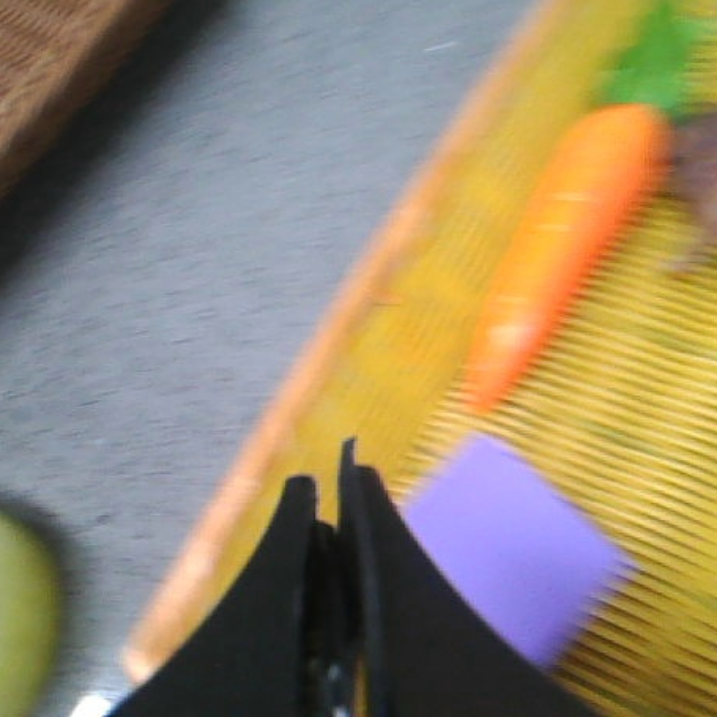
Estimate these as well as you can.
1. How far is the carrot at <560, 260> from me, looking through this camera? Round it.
About 32 cm.
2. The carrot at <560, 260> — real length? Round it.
Around 17 cm, longest side.
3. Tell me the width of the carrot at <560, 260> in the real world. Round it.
About 4 cm, judging by the image.
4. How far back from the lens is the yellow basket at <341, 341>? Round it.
28 cm, roughly.
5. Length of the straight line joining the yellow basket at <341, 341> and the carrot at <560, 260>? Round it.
approx 10 cm
